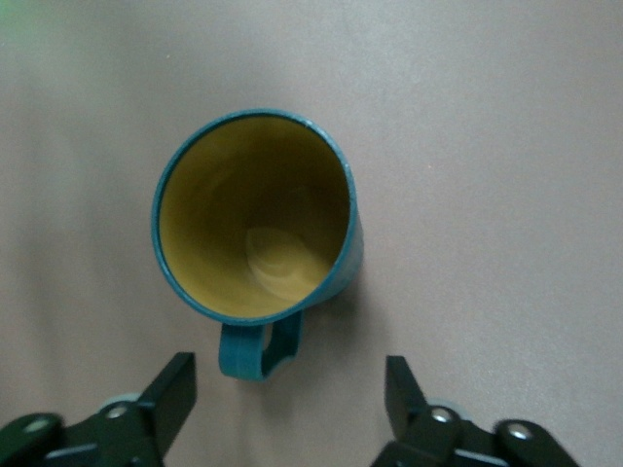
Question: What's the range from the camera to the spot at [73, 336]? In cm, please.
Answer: 25.3

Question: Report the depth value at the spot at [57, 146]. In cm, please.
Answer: 27.7

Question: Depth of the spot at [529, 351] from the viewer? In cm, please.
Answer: 20.3

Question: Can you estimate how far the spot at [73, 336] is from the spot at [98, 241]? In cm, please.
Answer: 6.6

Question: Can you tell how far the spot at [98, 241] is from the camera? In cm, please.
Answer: 25.9

